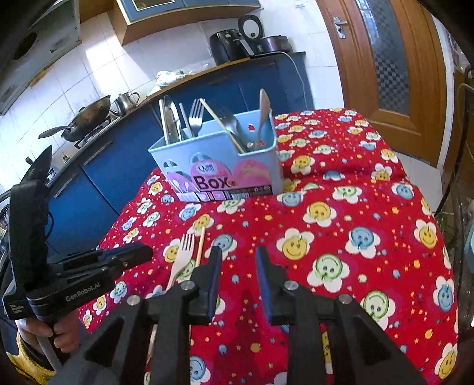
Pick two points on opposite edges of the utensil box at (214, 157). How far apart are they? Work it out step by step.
True span ≈ 12.6 cm
Edge pixels: (210, 120), (220, 200)
Span in pixels = sqrt((220 - 210)^2 + (200 - 120)^2) = 81 px
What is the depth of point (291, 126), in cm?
39.2
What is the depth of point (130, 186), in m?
0.682
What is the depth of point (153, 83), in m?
0.936
